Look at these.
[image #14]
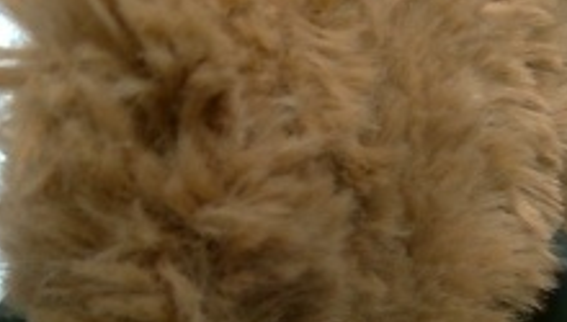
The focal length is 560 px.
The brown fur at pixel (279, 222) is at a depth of 6.0 cm.
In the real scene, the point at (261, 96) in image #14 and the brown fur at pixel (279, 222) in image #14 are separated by 1.4 cm, point to point.
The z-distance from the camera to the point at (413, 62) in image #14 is 7.0 cm.
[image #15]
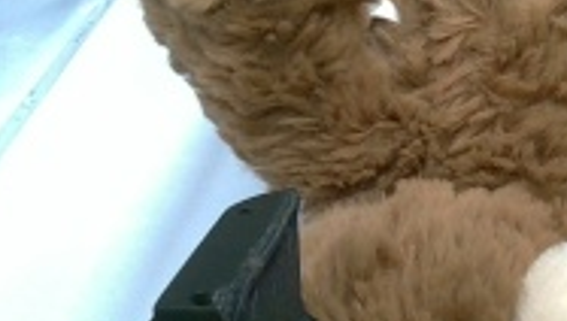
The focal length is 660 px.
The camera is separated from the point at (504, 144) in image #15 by 13.9 cm.
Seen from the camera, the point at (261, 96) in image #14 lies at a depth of 6.1 cm.
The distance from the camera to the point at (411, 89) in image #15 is 15.8 cm.
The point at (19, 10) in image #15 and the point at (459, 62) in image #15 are 25.7 cm apart.
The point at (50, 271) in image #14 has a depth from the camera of 6.0 cm.
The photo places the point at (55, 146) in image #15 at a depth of 28.5 cm.
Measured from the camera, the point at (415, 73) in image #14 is 7.0 cm away.
